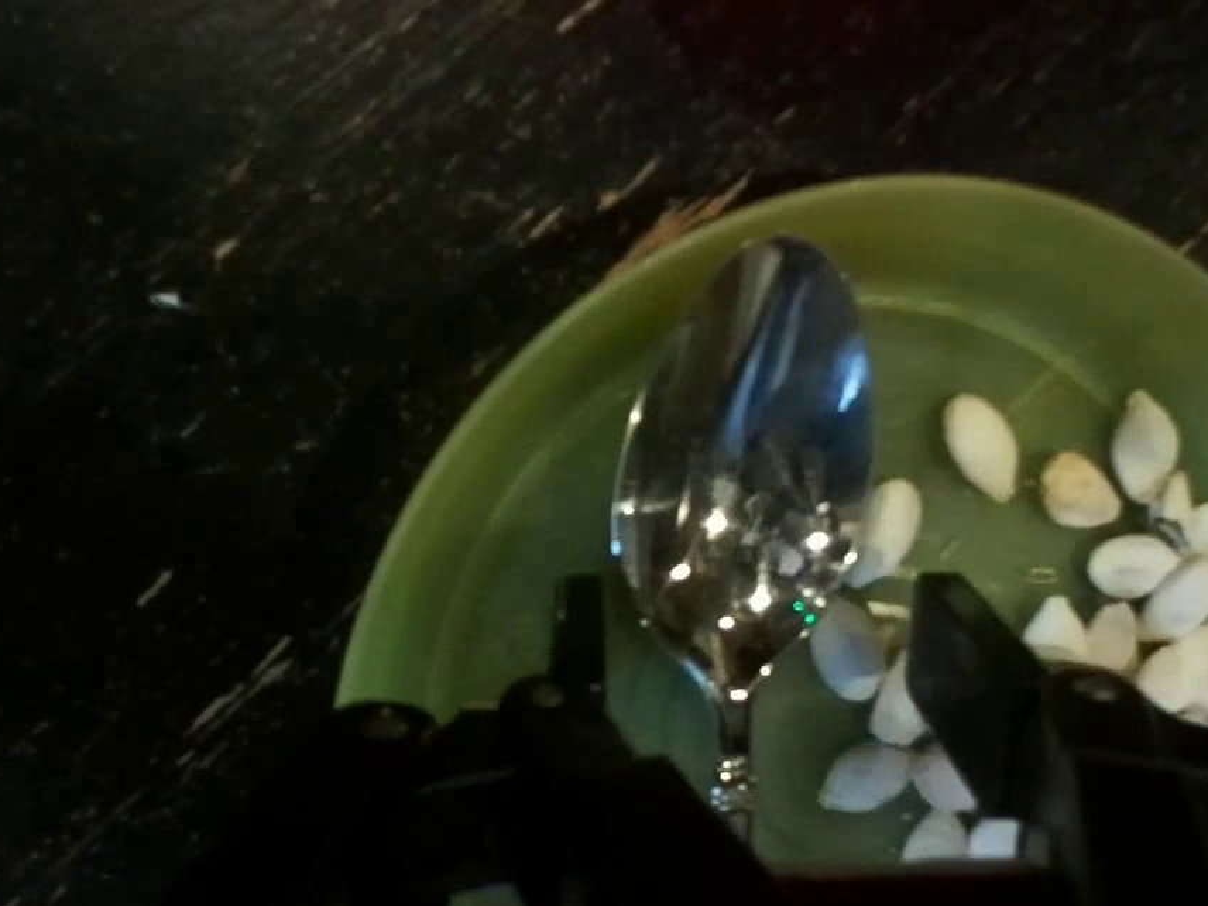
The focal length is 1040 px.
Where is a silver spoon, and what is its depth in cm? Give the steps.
Pixel: (750, 439)
Edges: (611, 513), (858, 550)
Size in the image = sqrt((858 - 611)^2 + (550 - 513)^2) = 250 px
Physical size ≈ 3.9 cm
Distance = focal length * physical size / size in the image = 1040 * 3.9 / 250 = 16.2 cm
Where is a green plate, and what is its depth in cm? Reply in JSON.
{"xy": [1132, 291], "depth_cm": 17.9}
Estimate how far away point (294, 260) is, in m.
0.158
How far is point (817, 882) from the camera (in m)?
0.094
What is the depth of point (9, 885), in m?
0.162
